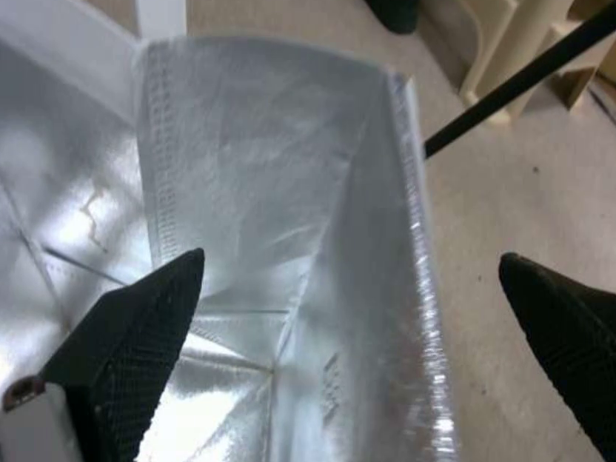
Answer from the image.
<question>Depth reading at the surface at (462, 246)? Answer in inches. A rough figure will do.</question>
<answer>Looks like 19 in.</answer>
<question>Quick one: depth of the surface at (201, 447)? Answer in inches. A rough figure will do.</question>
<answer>It's 12 in away.</answer>
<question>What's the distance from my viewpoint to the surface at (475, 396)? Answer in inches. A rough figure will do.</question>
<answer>15 in from the camera.</answer>
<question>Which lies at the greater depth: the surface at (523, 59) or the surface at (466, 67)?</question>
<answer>That's the surface at (466, 67).</answer>
